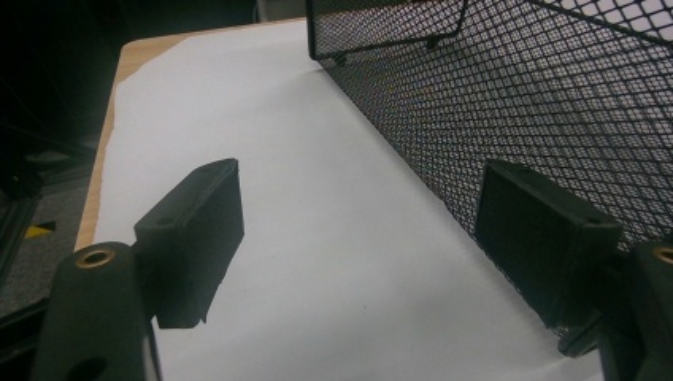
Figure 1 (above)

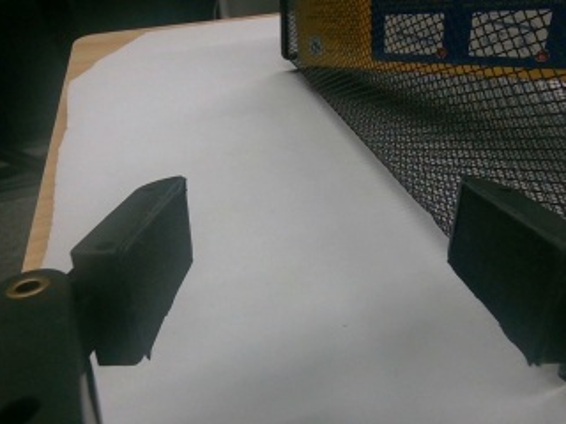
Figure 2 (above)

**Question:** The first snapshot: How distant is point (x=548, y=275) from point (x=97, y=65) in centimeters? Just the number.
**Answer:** 151.0

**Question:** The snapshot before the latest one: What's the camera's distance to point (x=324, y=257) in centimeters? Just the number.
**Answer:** 17.7

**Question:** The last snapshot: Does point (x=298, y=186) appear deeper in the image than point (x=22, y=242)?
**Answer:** No.

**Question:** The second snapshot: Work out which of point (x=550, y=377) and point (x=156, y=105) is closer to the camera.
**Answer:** point (x=550, y=377)

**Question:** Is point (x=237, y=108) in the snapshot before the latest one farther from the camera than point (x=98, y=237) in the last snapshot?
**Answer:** Yes.

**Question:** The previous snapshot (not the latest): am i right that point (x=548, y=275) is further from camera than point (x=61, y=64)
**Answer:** No.

